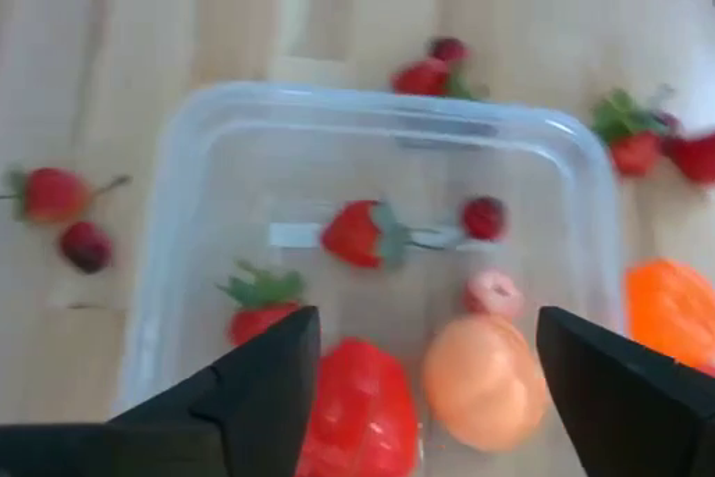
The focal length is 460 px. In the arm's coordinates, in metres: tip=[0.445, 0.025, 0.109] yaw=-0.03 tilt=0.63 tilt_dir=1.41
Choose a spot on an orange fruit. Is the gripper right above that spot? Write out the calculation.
Orange fruit: pixel (676, 306)
Spot straight below the gripper: (398, 349)
Offset right in the picture ≈ 0.123 m
Offset up in the picture ≈ 0.019 m
Picture right, in the arm's axes = (cos(yaw), sin(yaw)) = (cos(-0.03), sin(-0.03)) = (1.000, -0.030)
Picture up, in the arm's axes = (-sin(yaw), cos(yaw)) = (0.030, 1.000)
Move = offset right × picture right + offset up × picture up = 0.123 × (1.000, -0.030) + 0.019 × (0.030, 1.000) = (0.124, 0.015) m
New position = tip + move = (0.445, 0.025) + (0.124, 0.015) = (0.569, 0.040) m
Distance to move = √(0.124² + 0.015²) = 0.125 m
Lined up (within 0.02 m)? 0.125 ≥ 0.02, so no
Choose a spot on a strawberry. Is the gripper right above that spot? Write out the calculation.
Strawberry: pixel (637, 148)
Spot straight below the gripper: (398, 349)
Offset right in the picture ≈ 0.122 m
Offset up in the picture ≈ 0.103 m
Picture right, in the arm's axes = (cos(yaw), sin(yaw)) = (cos(-0.03), sin(-0.03)) = (1.000, -0.030)
Picture up, in the arm's axes = (-sin(yaw), cos(yaw)) = (0.030, 1.000)
Move = offset right × picture right + offset up × picture up = 0.122 × (1.000, -0.030) + 0.103 × (0.030, 1.000) = (0.125, 0.099) m
New position = tip + move = (0.445, 0.025) + (0.125, 0.099) = (0.570, 0.124) m
Distance to move = √(0.125² + 0.099²) = 0.159 m
Lined up (within 0.02 m)? 0.159 ≥ 0.02, so no
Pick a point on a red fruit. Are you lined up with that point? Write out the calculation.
Red fruit: pixel (86, 249)
Spot straight below the gripper: (398, 349)
Offset right in the picture ≈ -0.141 m
Offset up in the picture ≈ 0.042 m
Picture right, in the arm's axes = (cos(yaw), sin(yaw)) = (cos(-0.03), sin(-0.03)) = (1.000, -0.030)
Picture up, in the arm's axes = (-sin(yaw), cos(yaw)) = (0.030, 1.000)
Move = offset right × picture right + offset up × picture up = -0.141 × (1.000, -0.030) + 0.042 × (0.030, 1.000) = (-0.140, 0.046) m
New position = tip + move = (0.445, 0.025) + (-0.140, 0.046) = (0.305, 0.071) m
Distance to move = √((-0.140)² + 0.046²) = 0.147 m
Lined up (within 0.02 m)? 0.147 ≥ 0.02, so no
